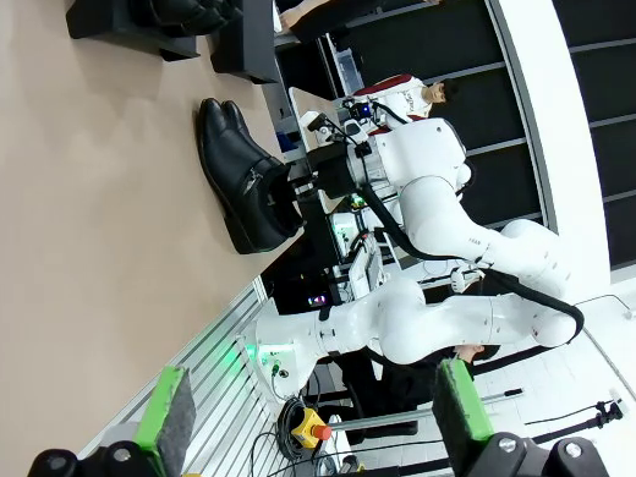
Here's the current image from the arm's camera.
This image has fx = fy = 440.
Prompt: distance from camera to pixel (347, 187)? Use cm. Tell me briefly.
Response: From the viewpoint of this photo, pixel (347, 187) is 70.3 cm away.

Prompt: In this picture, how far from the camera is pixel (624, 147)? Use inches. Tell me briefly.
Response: The estimated depth of pixel (624, 147) from the camera is 144.6 in.

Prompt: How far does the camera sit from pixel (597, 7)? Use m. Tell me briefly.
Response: The z-distance from the camera to pixel (597, 7) is 3.321 m.

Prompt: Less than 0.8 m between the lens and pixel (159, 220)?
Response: yes

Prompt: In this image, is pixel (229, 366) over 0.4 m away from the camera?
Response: yes

